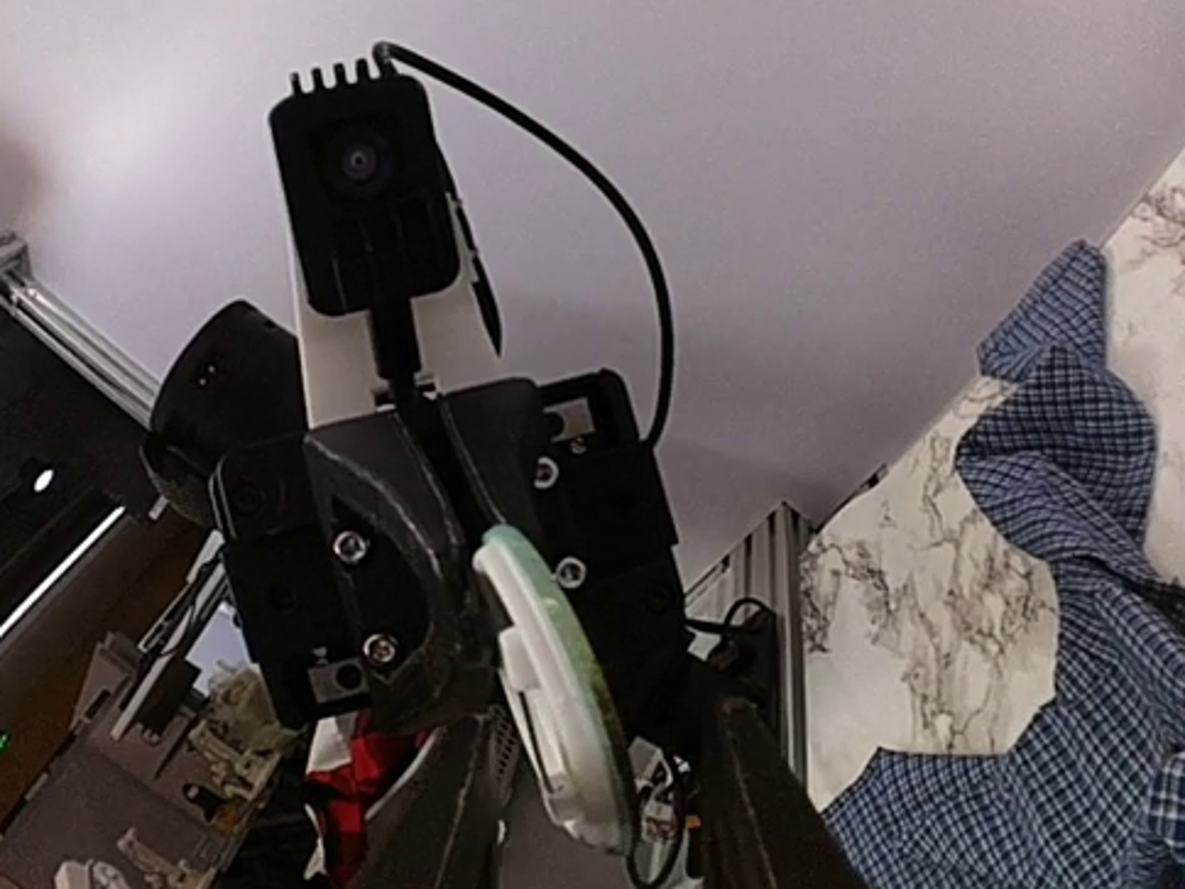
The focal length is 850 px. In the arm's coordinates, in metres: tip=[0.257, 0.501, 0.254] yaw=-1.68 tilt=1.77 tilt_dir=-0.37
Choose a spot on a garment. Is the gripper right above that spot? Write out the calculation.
Garment: at (1156, 792)
Spot straight below the gripper: (588, 750)
Error right in the image ≈ 0.033 m
Error up in the image ≈ 0.021 m, after correcting for the viewing angle (in raw pixels, the point is below the landing spot)
Image right, in the arm's axes = (cos(yaw), sin(yaw)) = (cos(-1.68), sin(-1.68)) = (-0.109, -0.994)
Image up, in the arm's axes = (-sin(yaw), cos(yaw)) = (0.994, -0.109)
Move = error right · image right + error up · image up = 0.033 · (-0.109, -0.994) + 0.021 · (0.994, -0.109) = (0.017, -0.035) m
Target = tip + move = (0.257, 0.501) + (0.017, -0.035) = (0.274, 0.466) m
Distance to move = √(0.017² + (-0.035)²) = 0.039 m
Lined up (within 0.02 m)? 0.039 ≥ 0.02, so no
